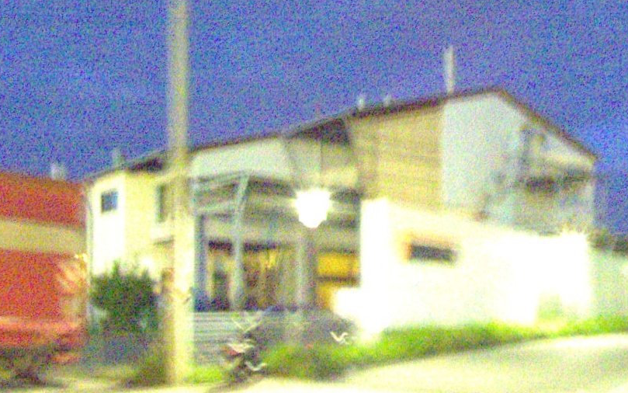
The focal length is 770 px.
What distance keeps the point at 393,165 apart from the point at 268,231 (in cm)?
694

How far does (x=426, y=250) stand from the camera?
67.2 ft

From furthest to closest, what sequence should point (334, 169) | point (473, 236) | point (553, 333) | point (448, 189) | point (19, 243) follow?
point (334, 169), point (448, 189), point (553, 333), point (473, 236), point (19, 243)

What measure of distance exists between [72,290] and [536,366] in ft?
32.3

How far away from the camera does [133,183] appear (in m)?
39.7

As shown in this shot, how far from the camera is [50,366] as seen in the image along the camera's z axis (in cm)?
1172

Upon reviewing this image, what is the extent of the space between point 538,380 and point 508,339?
9.39 metres

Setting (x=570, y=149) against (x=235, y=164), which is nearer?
(x=235, y=164)

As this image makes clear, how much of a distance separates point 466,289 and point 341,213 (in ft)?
47.9

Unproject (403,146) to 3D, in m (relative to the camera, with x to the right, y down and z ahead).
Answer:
(4.33, -2.28, 38.10)

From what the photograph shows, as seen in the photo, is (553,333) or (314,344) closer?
(314,344)

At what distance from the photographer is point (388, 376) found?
15372mm

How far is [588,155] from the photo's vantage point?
47.4 m

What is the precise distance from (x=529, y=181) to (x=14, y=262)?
104 feet

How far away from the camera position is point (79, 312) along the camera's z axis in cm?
1196

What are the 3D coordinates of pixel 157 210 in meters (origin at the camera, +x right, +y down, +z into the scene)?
(-8.06, 0.73, 40.00)

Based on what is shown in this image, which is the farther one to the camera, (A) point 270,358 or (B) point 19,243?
(A) point 270,358

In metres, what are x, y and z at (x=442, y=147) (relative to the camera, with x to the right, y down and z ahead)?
(6.50, -2.33, 39.78)

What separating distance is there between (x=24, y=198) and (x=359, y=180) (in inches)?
1034

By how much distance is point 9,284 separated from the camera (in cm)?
1125

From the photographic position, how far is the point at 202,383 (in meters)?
14.6

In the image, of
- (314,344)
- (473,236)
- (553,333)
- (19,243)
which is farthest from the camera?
(553,333)

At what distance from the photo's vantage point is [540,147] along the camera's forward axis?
4156 cm
